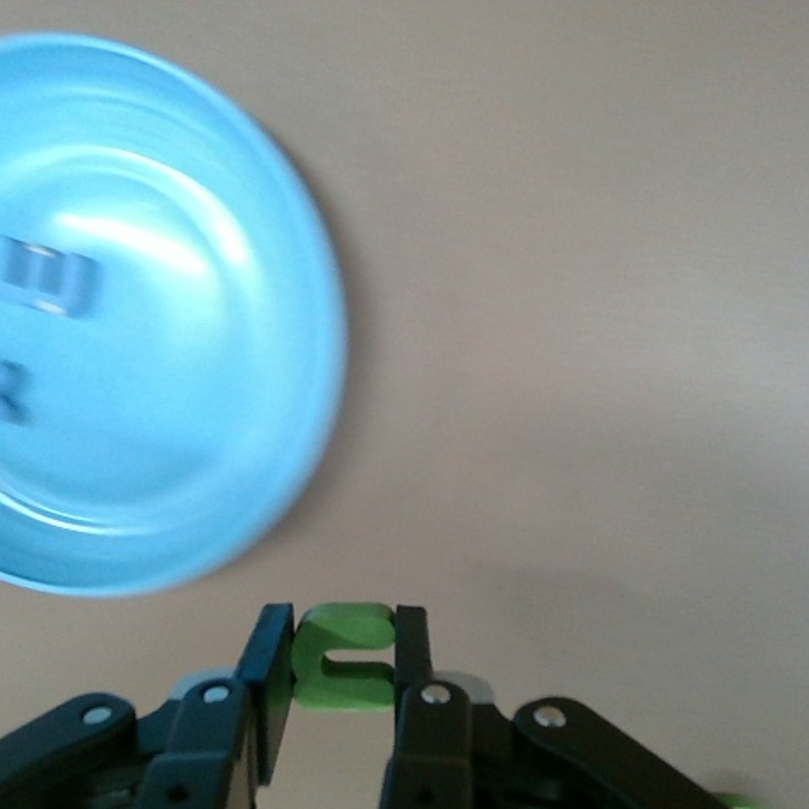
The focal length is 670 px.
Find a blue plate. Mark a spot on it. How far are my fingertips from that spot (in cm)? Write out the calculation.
Where the fingertips would meet: at (341, 668), depth: about 16.4 cm
Blue plate: at (88, 303), depth: about 25.5 cm
Ahead = object depth - fingertip depth = 25.5 - 16.4 = 9.1 cm
Right of the fingertips: about -10.4 cm
Down from the fingertips: about -10.6 cm
Distance = sqrt(ahead^2 + right^2 + down^2) = sqrt(9.1^2 + (-10.4)^2 + (-10.6)^2) = 17.4 cm
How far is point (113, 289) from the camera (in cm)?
25.4
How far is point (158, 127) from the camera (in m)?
0.239
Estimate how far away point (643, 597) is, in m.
0.264
